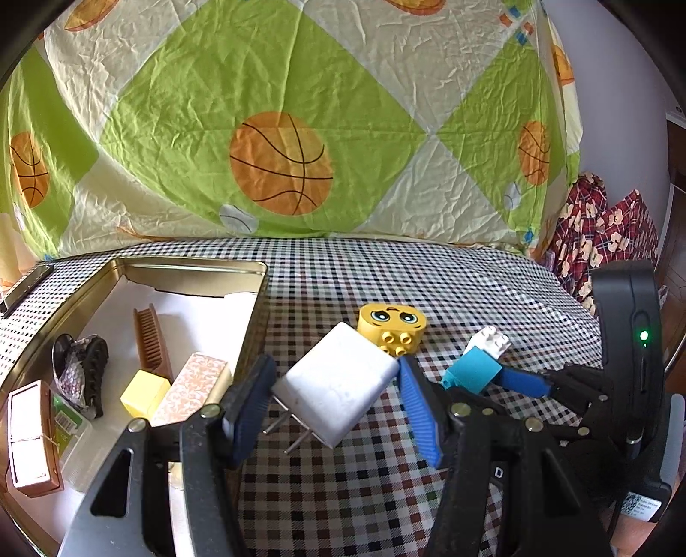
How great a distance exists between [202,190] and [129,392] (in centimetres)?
31.7

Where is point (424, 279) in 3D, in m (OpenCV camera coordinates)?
(0.129, -0.020, 0.367)

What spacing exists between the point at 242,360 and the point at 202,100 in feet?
1.144

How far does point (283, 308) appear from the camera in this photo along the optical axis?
27.4 cm

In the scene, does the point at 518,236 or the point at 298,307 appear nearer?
the point at 298,307

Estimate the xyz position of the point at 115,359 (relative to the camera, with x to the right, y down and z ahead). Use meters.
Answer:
(-0.191, 0.058, 0.163)

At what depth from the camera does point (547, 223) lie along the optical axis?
1.839ft

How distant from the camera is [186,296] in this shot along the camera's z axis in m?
0.255

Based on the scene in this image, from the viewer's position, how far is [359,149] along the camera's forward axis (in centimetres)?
35.5

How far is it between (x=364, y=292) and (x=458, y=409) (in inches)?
9.68

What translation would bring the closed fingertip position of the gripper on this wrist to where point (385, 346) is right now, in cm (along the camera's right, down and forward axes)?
(4.4, 1.2, 9.2)

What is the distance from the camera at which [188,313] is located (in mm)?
233

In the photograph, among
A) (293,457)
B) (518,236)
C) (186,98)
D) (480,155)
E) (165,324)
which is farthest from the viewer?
(518,236)

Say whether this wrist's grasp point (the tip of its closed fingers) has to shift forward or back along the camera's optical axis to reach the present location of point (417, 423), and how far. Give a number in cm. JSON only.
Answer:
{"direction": "back", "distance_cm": 4.6}

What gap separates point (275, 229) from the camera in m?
0.414

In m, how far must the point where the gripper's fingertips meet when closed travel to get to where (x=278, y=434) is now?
0.074

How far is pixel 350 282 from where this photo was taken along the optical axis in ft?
1.100

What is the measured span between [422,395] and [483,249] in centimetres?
51.9

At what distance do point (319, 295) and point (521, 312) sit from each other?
0.296 m

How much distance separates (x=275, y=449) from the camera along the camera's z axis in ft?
0.468

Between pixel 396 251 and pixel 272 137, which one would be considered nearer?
pixel 272 137

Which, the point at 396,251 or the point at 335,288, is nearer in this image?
the point at 335,288

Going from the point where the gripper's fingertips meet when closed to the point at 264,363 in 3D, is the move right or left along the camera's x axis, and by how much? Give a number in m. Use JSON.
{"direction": "left", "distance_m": 0.030}

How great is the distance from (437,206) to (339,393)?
0.433m

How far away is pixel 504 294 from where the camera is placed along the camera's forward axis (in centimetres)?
35.8

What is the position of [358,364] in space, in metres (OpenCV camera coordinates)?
(0.010, 0.031, 0.110)

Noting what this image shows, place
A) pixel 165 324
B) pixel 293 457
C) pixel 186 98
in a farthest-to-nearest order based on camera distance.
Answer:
pixel 186 98, pixel 165 324, pixel 293 457
